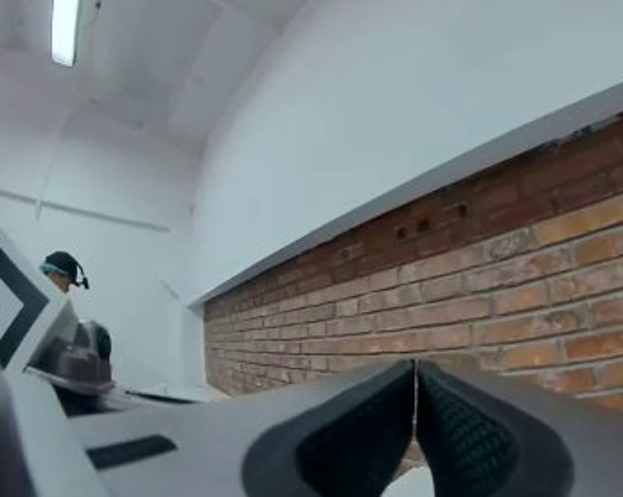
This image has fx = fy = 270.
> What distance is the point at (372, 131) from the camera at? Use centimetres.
Around 67.5 centimetres.
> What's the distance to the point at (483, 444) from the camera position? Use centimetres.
About 5.9 centimetres from the camera.
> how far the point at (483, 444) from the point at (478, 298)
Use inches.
The distance is about 21.6 inches.
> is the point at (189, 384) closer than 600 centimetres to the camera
Yes
